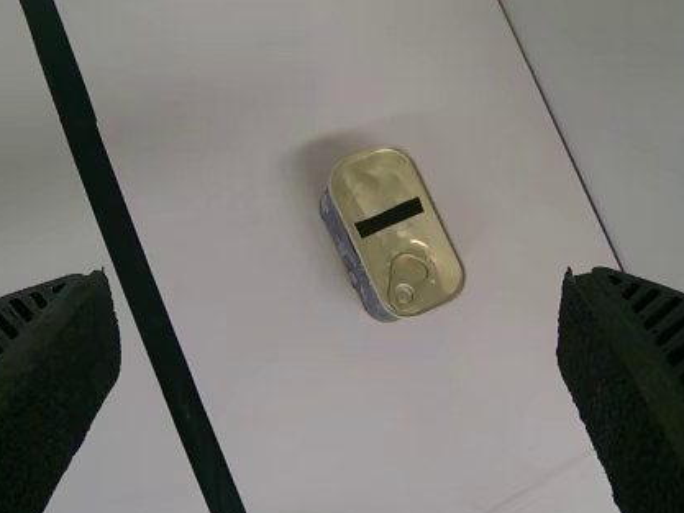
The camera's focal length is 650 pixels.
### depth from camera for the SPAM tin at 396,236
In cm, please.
The camera is 37.5 centimetres from the SPAM tin at 396,236.

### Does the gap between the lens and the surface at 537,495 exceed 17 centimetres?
Yes.

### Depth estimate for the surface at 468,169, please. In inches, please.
Depth: 17.6 inches.

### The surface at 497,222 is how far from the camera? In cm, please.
44.3 centimetres or so.

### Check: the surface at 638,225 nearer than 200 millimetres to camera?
No.

